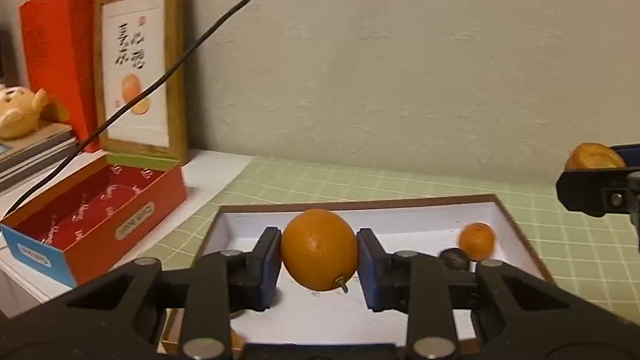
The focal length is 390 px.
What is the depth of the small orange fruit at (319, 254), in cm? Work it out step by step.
Actual size: about 3.1 cm
Edge pixels: (319, 209), (319, 290)
Apparent size = 290 - 209 = 81 px
Distance from the camera = focal length * actual size / apparent size = 390 * 3.1 / 81 = 14.9 cm
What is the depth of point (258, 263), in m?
0.113
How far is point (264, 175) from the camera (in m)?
0.608
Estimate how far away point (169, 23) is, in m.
0.621
